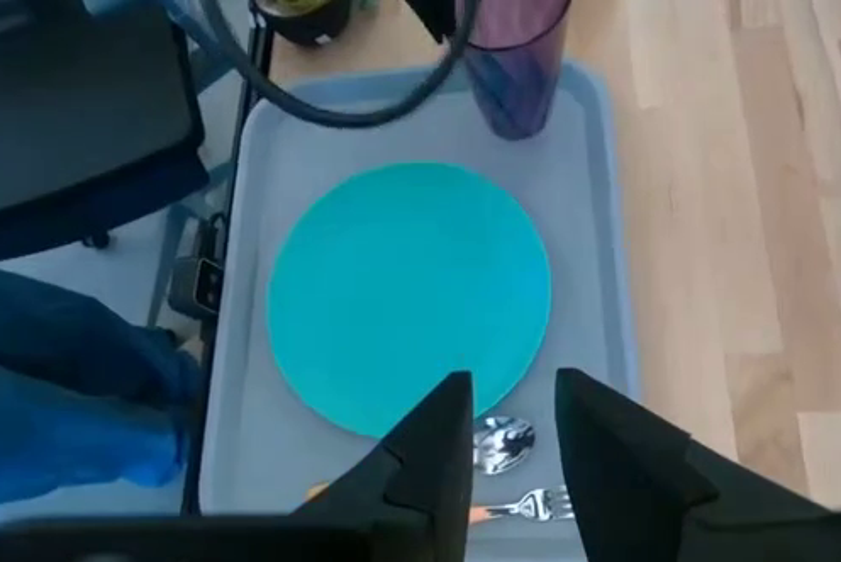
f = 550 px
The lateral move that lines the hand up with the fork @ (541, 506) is fifty millimetres to the right.
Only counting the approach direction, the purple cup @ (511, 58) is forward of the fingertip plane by three hundred seventeen millimetres.
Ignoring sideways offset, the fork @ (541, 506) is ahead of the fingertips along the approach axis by two hundred fifty-three millimetres.
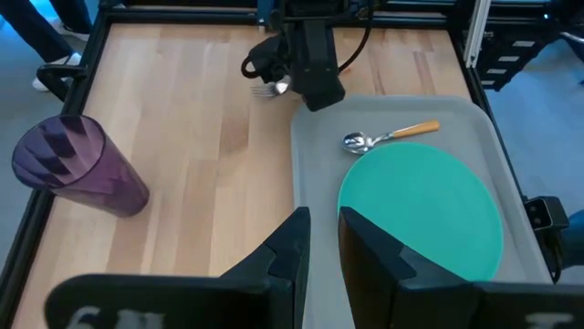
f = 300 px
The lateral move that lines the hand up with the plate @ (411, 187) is one hundred seventy-nine millimetres to the right.
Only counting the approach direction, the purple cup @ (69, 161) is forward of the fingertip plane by two hundred forty-seven millimetres.
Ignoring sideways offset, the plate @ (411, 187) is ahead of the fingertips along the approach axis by three hundred forty-seven millimetres.
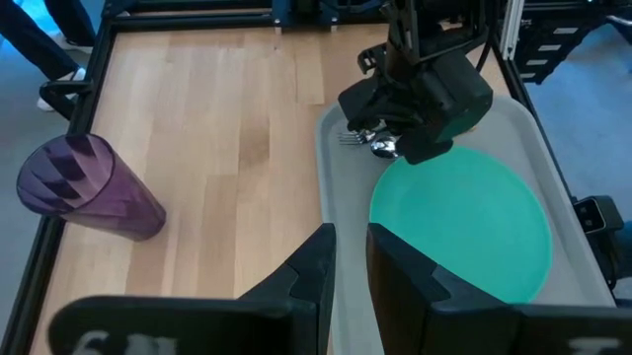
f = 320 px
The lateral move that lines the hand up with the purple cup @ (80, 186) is two hundred eighty-nine millimetres to the left.
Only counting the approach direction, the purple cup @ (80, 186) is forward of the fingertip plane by two hundred forty-seven millimetres.
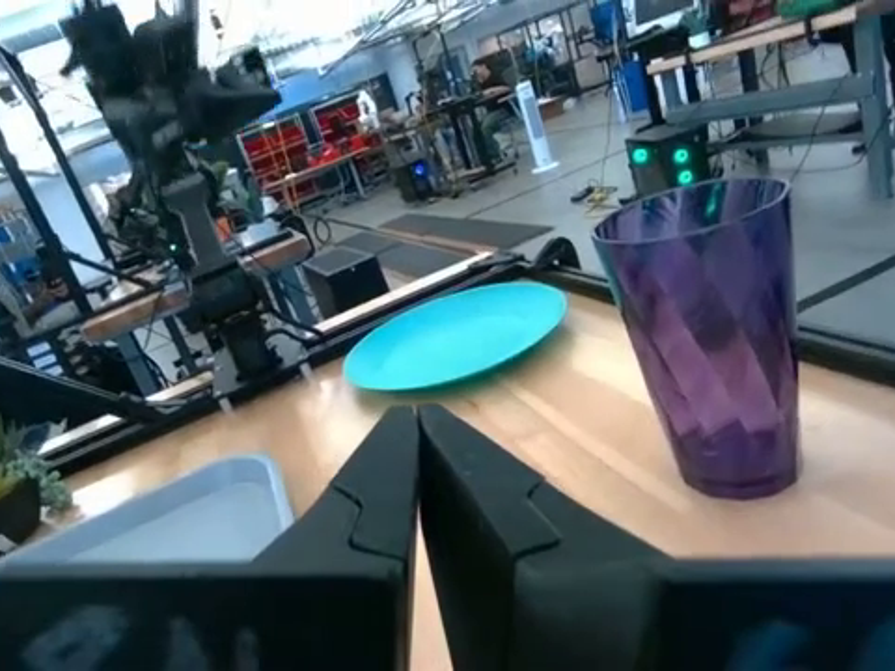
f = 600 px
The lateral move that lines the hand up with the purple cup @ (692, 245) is one hundred thirty-eight millimetres to the right.
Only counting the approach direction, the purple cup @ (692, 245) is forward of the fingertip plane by one hundred seventy-one millimetres.
